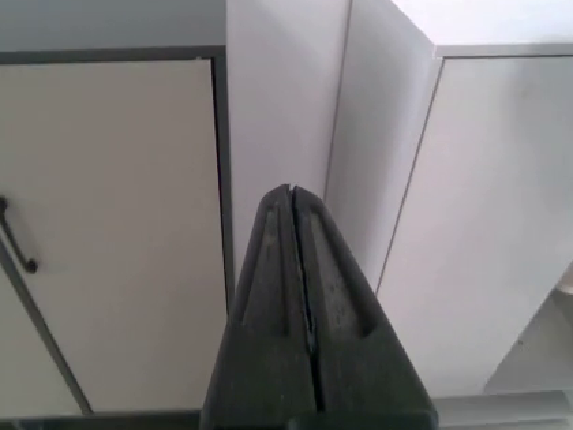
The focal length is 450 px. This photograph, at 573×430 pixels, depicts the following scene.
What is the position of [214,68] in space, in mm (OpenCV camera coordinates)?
(-61, -122, 376)

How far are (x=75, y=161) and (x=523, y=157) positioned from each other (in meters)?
0.446

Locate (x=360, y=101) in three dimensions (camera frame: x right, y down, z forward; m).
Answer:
(0.097, -0.151, 0.616)

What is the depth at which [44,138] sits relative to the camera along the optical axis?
401 mm

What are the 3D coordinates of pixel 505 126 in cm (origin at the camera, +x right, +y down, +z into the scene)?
(20.7, -8.4, 44.6)

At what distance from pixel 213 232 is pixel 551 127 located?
355 millimetres

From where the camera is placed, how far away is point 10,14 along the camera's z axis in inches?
15.51

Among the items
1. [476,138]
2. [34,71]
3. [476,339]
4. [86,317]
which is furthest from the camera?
[476,339]

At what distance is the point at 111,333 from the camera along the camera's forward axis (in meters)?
0.615

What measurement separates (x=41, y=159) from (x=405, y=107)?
36.0 centimetres

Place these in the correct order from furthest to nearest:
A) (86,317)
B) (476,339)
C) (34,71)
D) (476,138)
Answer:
(476,339), (86,317), (476,138), (34,71)

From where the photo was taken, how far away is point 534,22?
0.418 metres

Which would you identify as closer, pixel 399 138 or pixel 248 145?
pixel 399 138

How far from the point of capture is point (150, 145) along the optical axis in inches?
16.25

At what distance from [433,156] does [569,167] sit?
0.515 feet

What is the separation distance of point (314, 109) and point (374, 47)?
0.216m

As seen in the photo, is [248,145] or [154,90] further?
[248,145]

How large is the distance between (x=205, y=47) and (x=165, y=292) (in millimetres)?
317

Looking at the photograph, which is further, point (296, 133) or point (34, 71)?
point (296, 133)

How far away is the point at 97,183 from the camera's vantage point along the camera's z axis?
438 millimetres

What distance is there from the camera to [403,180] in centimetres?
48.7

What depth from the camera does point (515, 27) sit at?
40.9cm

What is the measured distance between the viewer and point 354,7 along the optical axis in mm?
636
